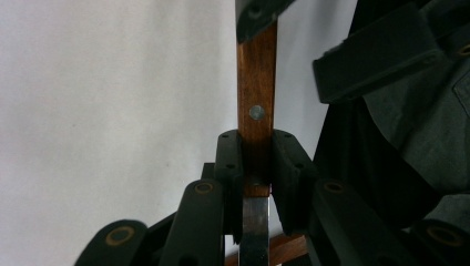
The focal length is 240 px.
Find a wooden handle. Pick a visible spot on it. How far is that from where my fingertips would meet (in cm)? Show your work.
Where the fingertips would meet: pixel (255, 149), depth ≈ 11.4 cm
Wooden handle: pixel (256, 50), depth ≈ 7.7 cm
Ahead = object depth - fingertip depth = 7.7 - 11.4 = -3.7 cm
Right of the fingertips ≈ -0.3 cm
Down from the fingertips ≈ -3.4 cm
Total distance = √(ahead² + right² + down²) = √((-3.7)² + (-0.3)² + (-3.4)²) = 5.0 cm
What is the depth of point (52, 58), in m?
0.13
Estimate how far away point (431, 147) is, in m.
0.20
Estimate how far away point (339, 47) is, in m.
0.10
